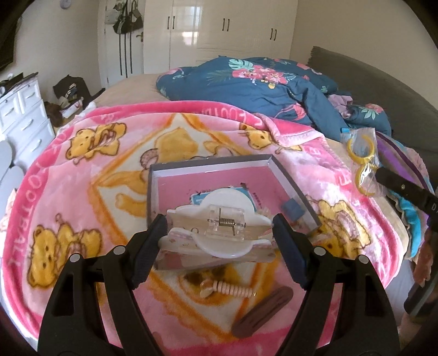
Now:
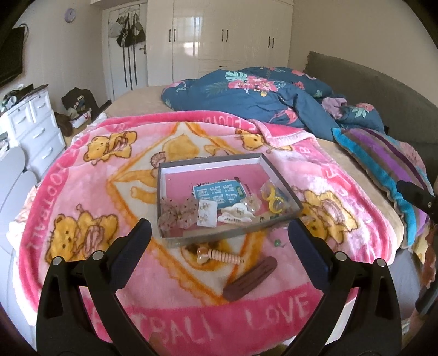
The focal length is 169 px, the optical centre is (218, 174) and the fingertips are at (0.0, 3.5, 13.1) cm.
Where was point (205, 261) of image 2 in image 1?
[210, 294]
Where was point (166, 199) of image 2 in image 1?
[158, 211]
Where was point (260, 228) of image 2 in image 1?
[273, 251]
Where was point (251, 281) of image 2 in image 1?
[263, 314]
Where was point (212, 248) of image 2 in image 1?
[218, 279]
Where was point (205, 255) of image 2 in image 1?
[209, 288]
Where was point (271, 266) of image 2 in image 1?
[286, 297]
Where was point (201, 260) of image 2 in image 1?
[205, 293]
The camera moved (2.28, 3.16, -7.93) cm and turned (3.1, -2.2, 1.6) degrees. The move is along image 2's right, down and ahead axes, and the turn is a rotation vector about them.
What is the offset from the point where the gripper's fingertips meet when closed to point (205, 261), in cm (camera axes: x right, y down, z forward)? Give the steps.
Same point in image 1: (210, 294)
Lens distortion: too large to triangulate
Depth by eye ≈ 27.3 cm
Right of the camera ≈ -2.3 cm
Down from the camera ≈ 15.6 cm
Offset = (right, down, depth) − fingertips = (-2.3, 15.6, 27.3) − (0.0, 3.5, 13.1) = (-2.3, 12.1, 14.2) cm
If I closed now, would that point be between the fingertips? no
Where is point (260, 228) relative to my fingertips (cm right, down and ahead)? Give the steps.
Same point in image 1: (273, 251)
Lens distortion: too large to triangulate
Depth by eye ≈ 32.3 cm
Right of the camera ≈ 8.4 cm
Down from the camera ≈ 10.9 cm
Offset = (right, down, depth) − fingertips = (8.4, 10.9, 32.3) − (0.0, 3.5, 13.1) = (8.4, 7.4, 19.2) cm
If I closed now, would that point be between the fingertips? no
